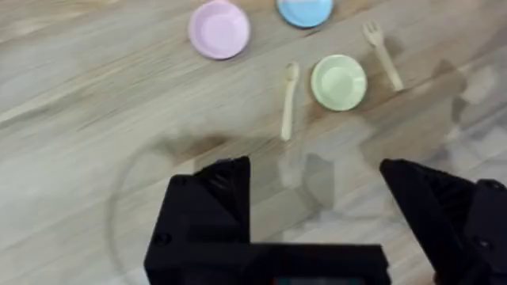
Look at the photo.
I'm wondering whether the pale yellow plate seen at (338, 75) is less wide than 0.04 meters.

no

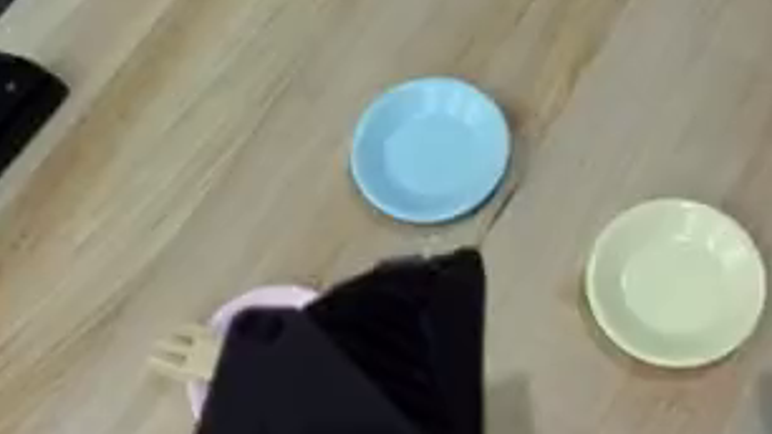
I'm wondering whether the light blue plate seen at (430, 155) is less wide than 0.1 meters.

yes

